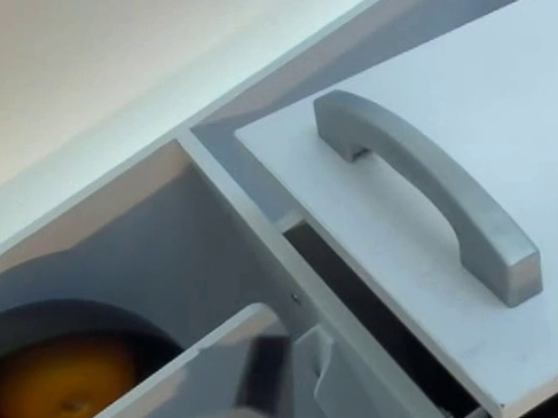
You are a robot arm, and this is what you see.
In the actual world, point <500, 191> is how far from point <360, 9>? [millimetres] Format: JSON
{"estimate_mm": 226}
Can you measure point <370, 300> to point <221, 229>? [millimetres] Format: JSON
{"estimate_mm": 188}
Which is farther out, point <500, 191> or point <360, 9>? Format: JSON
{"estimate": "point <360, 9>"}
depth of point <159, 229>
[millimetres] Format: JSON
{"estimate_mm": 494}
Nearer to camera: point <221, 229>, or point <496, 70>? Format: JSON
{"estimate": "point <496, 70>"}
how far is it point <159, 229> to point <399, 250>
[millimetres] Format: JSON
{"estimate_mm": 238}
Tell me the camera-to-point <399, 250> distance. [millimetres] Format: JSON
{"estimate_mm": 282}
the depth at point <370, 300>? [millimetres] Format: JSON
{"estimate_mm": 337}
